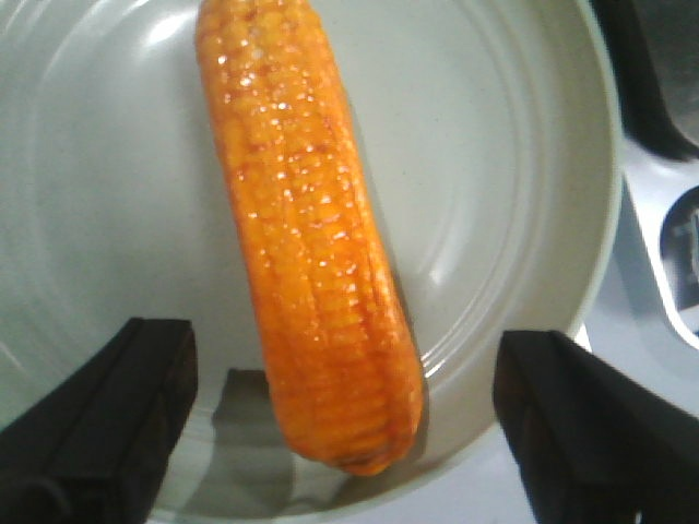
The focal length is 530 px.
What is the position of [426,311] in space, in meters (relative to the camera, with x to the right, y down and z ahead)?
(0.024, 0.023, 0.167)

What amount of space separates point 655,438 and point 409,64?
12.9 cm

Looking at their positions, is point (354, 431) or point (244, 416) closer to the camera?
point (354, 431)

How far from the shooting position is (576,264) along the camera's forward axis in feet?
0.50

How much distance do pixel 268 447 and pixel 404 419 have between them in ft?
0.16

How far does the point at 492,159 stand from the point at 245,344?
0.313 feet

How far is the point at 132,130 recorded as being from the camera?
162mm

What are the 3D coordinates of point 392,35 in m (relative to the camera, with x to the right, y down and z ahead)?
(0.013, -0.063, 0.168)

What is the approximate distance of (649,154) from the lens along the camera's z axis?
0.504 feet

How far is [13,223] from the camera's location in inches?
6.17

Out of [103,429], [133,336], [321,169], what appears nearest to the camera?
[103,429]

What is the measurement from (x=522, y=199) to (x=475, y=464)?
8.7 centimetres

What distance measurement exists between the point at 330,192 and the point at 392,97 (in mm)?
57

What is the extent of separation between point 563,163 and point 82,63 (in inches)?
5.72

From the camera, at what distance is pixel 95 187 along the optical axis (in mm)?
161

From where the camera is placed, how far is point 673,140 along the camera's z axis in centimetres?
14.5

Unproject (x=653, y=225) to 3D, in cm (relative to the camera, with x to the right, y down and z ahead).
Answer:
(8.7, -0.4, 15.6)

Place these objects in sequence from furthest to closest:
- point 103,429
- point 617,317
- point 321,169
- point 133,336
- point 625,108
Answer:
point 617,317, point 625,108, point 321,169, point 133,336, point 103,429

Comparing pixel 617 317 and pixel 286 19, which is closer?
pixel 286 19

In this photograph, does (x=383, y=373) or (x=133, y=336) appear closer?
(x=133, y=336)

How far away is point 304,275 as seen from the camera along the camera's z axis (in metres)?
0.12

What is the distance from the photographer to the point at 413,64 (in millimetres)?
169

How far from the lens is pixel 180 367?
95 millimetres
